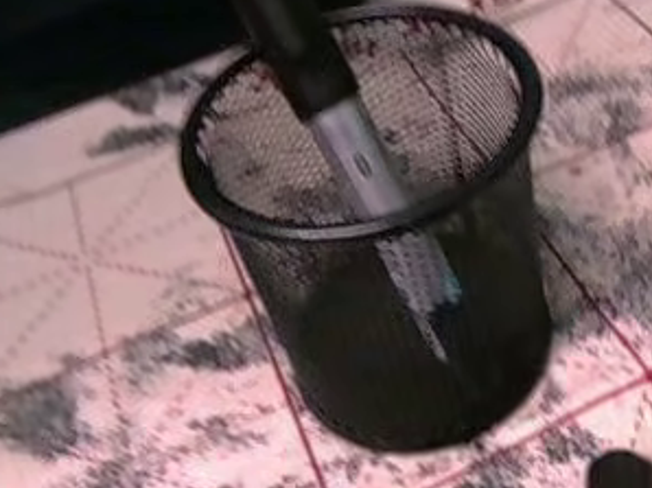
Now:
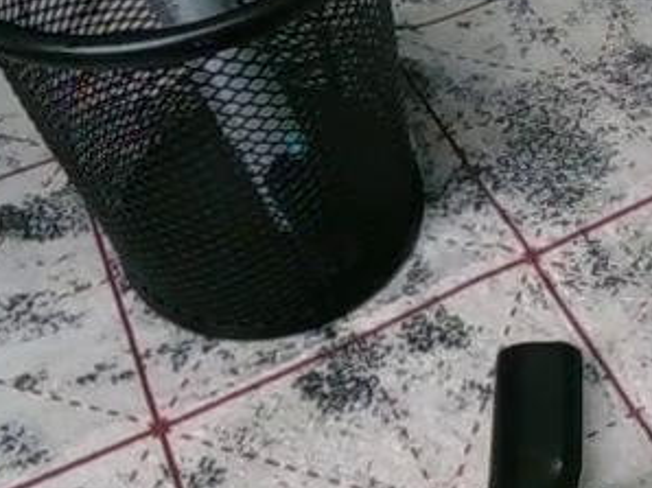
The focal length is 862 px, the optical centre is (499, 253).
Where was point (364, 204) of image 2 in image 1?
[510, 337]
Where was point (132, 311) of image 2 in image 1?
[309, 430]
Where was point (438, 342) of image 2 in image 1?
[573, 454]
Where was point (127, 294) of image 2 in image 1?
[304, 415]
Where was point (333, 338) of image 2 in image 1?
[482, 451]
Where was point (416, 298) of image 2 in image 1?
[552, 416]
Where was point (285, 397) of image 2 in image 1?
out of view
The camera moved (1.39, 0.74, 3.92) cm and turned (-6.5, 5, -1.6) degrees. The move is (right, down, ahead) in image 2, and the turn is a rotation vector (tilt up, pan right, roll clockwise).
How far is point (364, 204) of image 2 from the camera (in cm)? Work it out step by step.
In image 1: (510, 337)
Lens distortion: small
With the camera's turn undone = (510, 337) rotated by (6.5, -5, 1.6) degrees = (434, 238)
Disparity in x = 434 − 364 = 70 px
Pixels from centre = 434 − 499 = -65 px
Depth = (focal length × move right − pixels from centre × move ahead) ÷ disparity = (862 × 1.39 − (-65) × 3.92) ÷ 70 = (1198.18 − (-254.8)) ÷ 70 = 1452.98 ÷ 70 = 20.8 cm
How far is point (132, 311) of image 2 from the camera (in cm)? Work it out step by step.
In image 1: (309, 430)
Lens distortion: small
With the camera's turn undone = (309, 430) rotated by (6.5, -5, 1.6) degrees = (229, 326)
Disparity in x = 229 − 132 = 97 px
Pixels from centre = 229 − 499 = -270 px
Depth = (focal length × move right − pixels from centre × move ahead) ÷ disparity = (862 × 1.39 − (-270) × 3.92) ÷ 97 = (1198.18 − (-1058.4)) ÷ 97 = 2256.58 ÷ 97 = 23.3 cm
